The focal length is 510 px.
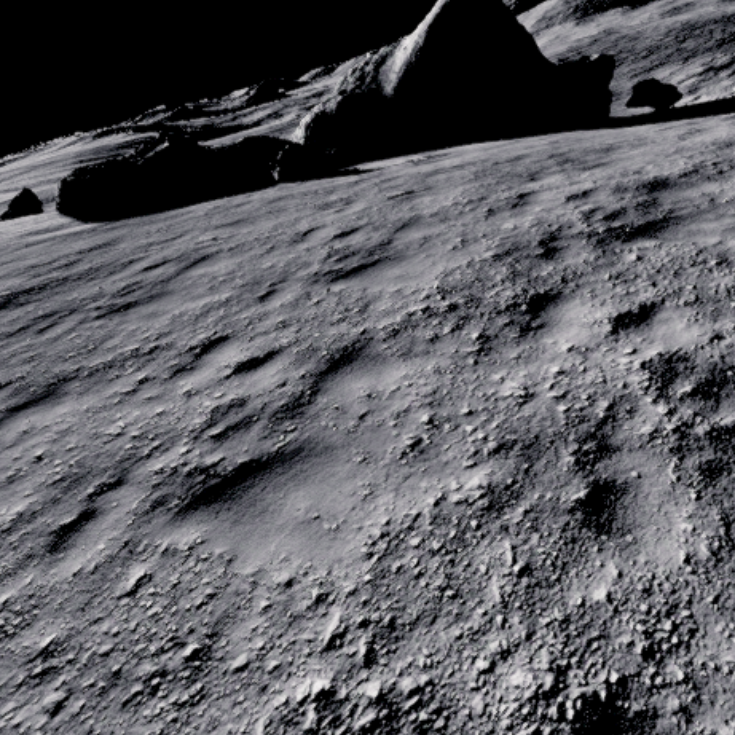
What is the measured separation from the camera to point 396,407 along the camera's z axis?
457 cm

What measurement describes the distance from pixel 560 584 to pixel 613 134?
13.8 m

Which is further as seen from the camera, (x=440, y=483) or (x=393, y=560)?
(x=440, y=483)

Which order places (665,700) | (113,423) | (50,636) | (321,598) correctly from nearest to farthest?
(665,700) → (321,598) → (50,636) → (113,423)

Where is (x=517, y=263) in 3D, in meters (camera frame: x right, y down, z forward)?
(1.95, -1.35, 6.37)

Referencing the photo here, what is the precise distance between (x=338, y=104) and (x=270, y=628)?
23605 millimetres

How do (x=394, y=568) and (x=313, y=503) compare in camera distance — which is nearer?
(x=394, y=568)

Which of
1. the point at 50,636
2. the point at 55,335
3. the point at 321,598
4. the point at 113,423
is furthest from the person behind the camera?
the point at 55,335

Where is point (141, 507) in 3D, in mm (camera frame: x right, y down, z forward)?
(-1829, 1131, 4481)

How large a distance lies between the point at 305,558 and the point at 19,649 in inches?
75.0

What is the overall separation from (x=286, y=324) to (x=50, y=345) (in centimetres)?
417

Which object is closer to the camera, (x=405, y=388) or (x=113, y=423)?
(x=405, y=388)

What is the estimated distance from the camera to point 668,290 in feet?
16.1

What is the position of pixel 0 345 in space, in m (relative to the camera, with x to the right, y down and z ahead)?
(-5.96, -0.41, 9.02)

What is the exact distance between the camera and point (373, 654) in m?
2.85

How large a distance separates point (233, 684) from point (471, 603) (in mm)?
1362

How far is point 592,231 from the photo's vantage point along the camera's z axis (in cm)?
662

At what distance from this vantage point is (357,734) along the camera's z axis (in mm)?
2569

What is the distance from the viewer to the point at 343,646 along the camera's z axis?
116 inches

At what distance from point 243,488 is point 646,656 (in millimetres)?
3013

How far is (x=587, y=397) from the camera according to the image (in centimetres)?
394

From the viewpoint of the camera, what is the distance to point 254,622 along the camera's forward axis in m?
3.25

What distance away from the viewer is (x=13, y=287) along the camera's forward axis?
1209 cm
